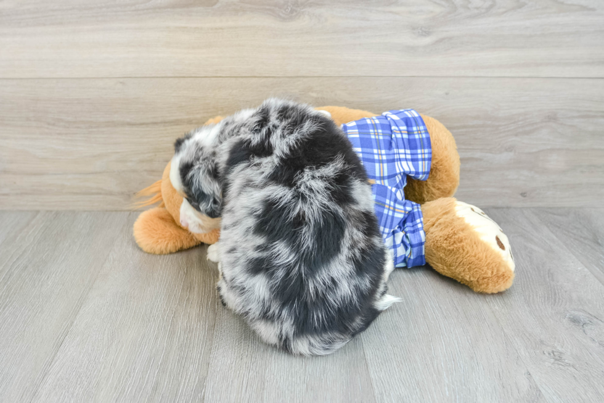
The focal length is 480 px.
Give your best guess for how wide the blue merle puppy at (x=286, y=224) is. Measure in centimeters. 16
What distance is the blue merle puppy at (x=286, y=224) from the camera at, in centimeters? 42
